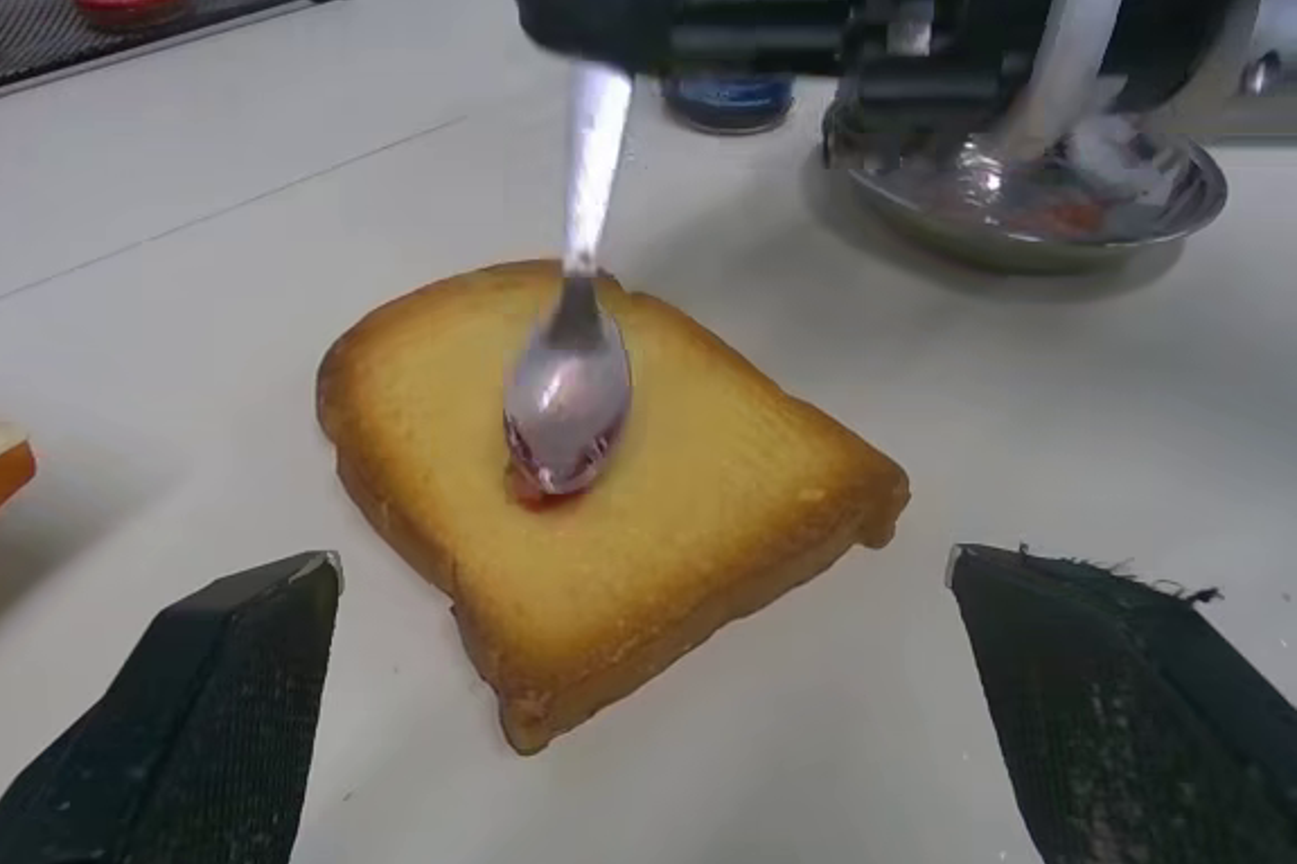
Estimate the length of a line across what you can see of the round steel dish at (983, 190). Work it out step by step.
Real size: about 12.2 cm
Endpoints: (853, 185), (1225, 200)
Size in the image = sqrt((1225 - 853)^2 + (200 - 185)^2) = 372 px
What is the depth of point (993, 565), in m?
0.09
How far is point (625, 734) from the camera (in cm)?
18.1
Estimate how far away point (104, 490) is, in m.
0.23
